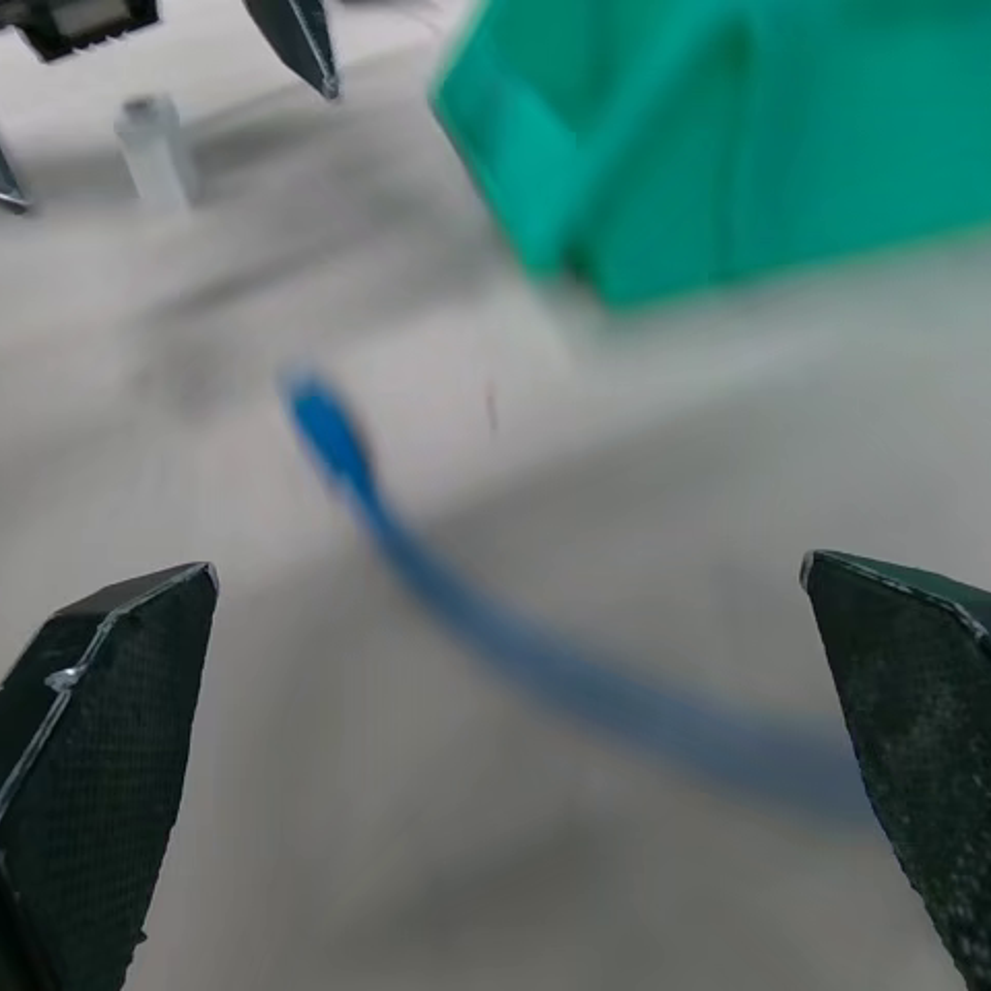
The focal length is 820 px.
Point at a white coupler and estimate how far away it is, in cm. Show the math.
Pixel: (155, 149)
Opposite edges: (138, 96), (172, 211)
Size in the image = √((172 - 138)² + (211 - 96)²) = 120 px
Actual size ≈ 3.9 cm
Depth = focal length · actual size / size in the image = 820 · 3.9 / 120 = 26.6 cm
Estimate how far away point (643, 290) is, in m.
0.203
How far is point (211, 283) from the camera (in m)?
0.244
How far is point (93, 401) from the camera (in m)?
0.209
